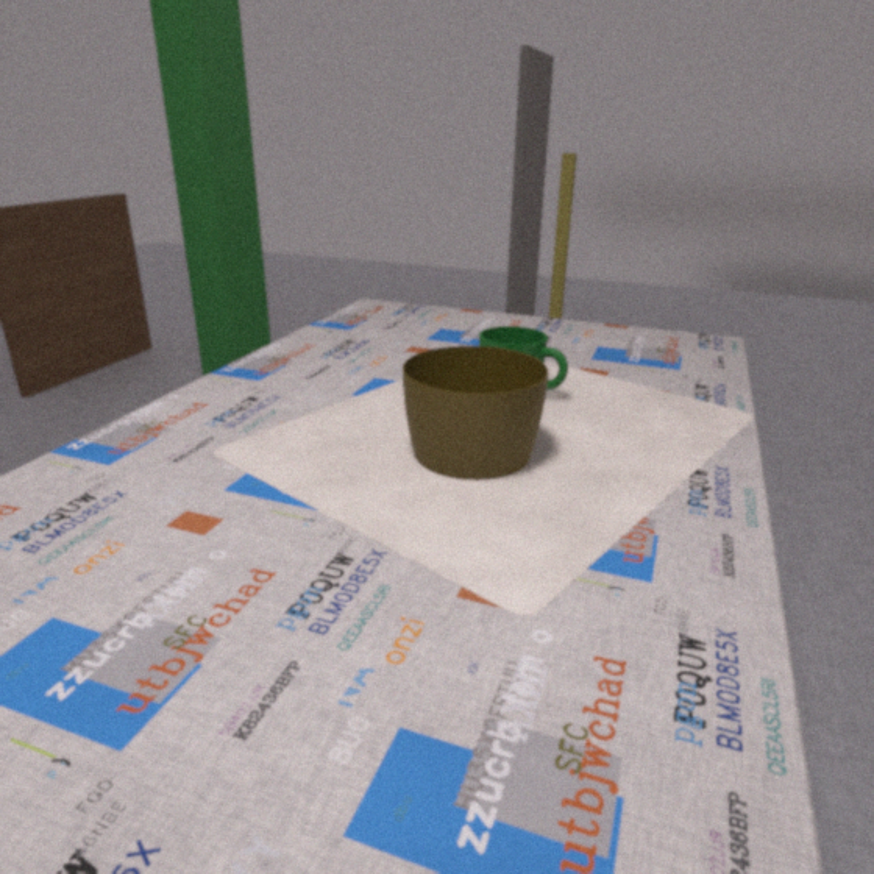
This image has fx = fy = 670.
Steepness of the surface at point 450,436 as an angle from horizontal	83°
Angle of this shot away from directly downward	65°
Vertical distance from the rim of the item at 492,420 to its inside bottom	0.076m
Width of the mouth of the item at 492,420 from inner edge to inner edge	0.118m
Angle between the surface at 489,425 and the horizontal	85°
